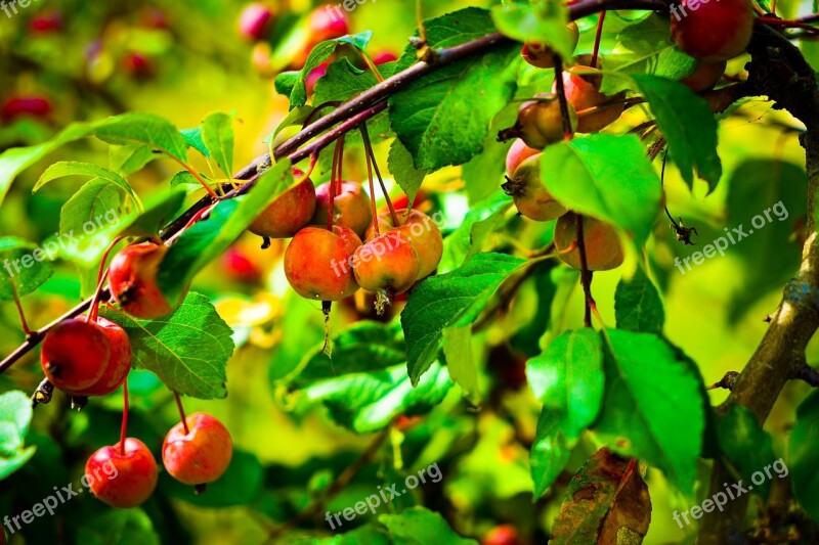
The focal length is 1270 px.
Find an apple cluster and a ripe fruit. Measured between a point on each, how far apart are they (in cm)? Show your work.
Apple cluster: pixel (348, 240), depth ≈ 45.7 cm
Ripe fruit: pixel (140, 281), depth ≈ 40.4 cm
Offset across the image ≈ 6.5 cm
Depth offset = 45.7 - 40.4 = 5.3 cm
Distance = √(offset across the image² + depth offset²) = √(6.5² + 5.3²) = 8.4 cm
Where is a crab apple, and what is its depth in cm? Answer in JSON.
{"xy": [114, 361], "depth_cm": 45.0}
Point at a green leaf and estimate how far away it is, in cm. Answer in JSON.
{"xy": [563, 400], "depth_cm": 40.4}
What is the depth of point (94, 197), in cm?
48.5
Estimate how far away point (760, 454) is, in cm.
41.6
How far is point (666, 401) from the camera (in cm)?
39.1
